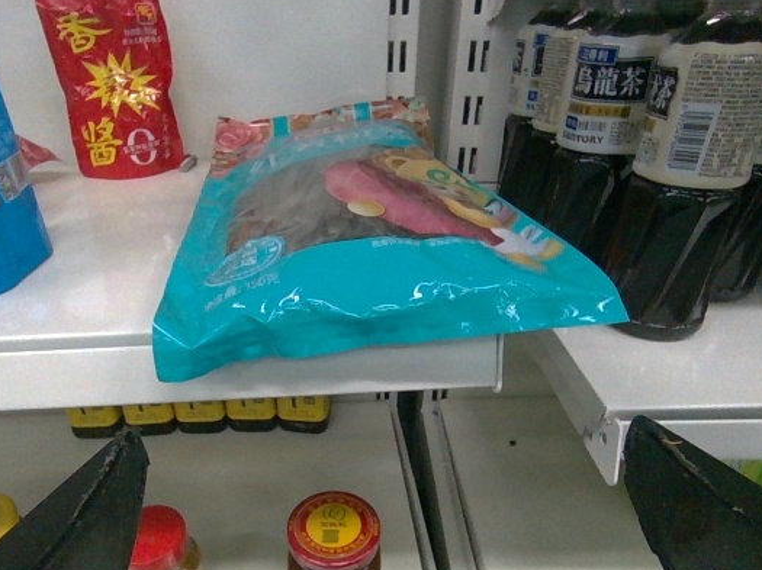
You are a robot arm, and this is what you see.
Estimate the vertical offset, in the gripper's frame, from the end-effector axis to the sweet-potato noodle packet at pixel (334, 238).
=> down by 1.4 inches
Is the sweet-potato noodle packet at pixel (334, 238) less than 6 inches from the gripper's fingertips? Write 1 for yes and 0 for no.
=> 0
